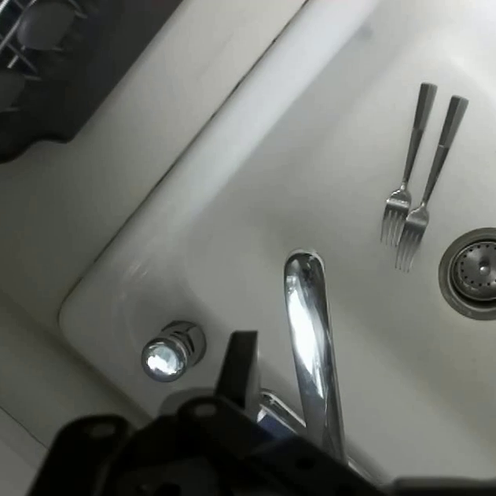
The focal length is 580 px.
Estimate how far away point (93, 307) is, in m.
0.546
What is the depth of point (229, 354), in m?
0.143
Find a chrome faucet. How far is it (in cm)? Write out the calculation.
Position in the image: (306, 299)
Endpoints: (294, 360), (333, 355)
Size in pixels = sqrt((333 - 294)^2 + (360 - 355)^2) = 39 px
Real size ≈ 2.5 cm
Distance = focal length * real size / size in pixels = 580 * 2.5 / 39 = 37.2 cm
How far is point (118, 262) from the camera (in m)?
0.537
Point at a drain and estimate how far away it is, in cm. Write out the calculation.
Position in the image: (487, 262)
Endpoints: (486, 228), (486, 319)
Size in pixels = 319 - 228 = 91 px
Real size ≈ 11.2 cm
Distance = focal length * real size / size in pixels = 580 * 11.2 / 91 = 71.4 cm
